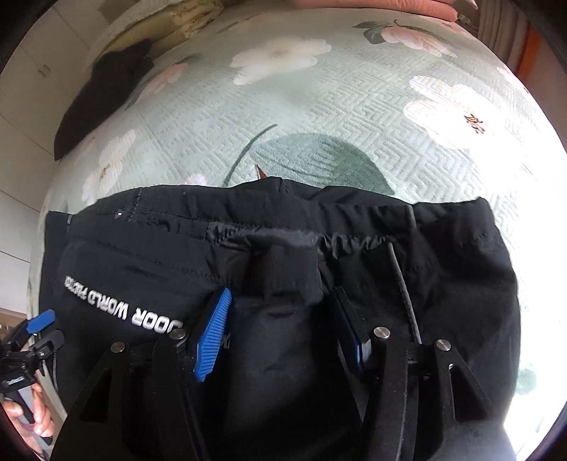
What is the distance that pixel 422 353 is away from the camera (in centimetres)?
6.1

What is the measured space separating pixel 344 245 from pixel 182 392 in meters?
0.131

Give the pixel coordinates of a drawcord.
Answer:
[400,277]

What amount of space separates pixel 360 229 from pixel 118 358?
0.159m

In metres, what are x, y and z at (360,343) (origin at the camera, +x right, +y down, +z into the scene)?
(0.029, 0.038, 0.069)

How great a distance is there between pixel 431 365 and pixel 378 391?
27mm

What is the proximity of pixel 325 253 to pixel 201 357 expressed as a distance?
10.5 cm

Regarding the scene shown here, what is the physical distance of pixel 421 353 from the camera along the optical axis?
62mm

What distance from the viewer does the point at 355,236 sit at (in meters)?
0.149

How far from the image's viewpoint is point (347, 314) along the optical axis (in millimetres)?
88

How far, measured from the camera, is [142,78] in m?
0.452

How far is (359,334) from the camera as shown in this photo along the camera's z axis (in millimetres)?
73

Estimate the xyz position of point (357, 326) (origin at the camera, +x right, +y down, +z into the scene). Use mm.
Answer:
(31, 36, 79)

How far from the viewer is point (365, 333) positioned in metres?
0.074

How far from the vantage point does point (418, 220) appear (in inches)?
5.68
